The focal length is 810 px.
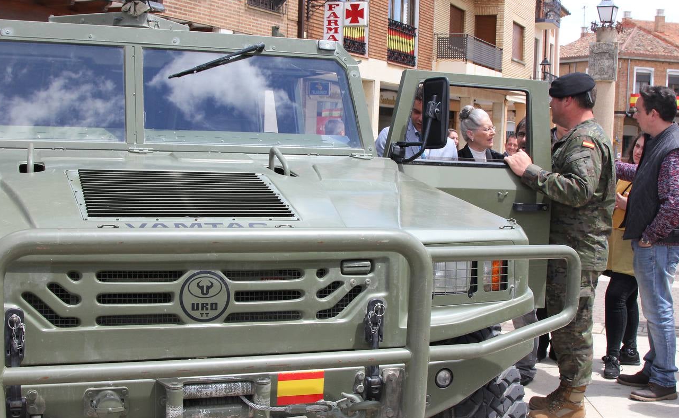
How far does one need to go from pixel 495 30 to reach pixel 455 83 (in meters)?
23.5

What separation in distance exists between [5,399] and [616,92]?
5105 cm

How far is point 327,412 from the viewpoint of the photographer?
2562 mm

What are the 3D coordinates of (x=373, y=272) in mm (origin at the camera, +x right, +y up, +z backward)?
(112, -204, -2616)

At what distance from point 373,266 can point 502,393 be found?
0.87 metres

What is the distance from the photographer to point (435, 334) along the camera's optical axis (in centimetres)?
270

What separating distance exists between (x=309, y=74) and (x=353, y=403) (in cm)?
210

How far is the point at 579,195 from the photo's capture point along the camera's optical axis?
424cm

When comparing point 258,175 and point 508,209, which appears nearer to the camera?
point 258,175

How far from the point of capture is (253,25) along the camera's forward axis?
1551 cm

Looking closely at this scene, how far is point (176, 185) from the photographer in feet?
9.78

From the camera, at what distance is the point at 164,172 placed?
3156 mm

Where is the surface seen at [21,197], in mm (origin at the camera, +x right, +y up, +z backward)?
(-1054, 37, -2659)

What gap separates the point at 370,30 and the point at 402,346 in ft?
56.2

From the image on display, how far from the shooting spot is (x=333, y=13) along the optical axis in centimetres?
1498

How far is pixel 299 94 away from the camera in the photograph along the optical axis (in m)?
4.10

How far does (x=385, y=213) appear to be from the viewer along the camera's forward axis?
289cm

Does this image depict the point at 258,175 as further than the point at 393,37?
No

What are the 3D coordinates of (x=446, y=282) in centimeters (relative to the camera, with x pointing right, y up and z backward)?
(37, -26, -285)

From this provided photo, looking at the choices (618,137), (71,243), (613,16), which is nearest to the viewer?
(71,243)

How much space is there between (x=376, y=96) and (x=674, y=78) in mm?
36536

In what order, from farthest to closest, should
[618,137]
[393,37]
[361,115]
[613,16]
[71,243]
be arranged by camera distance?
[618,137], [393,37], [613,16], [361,115], [71,243]

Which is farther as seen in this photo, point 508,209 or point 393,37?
point 393,37
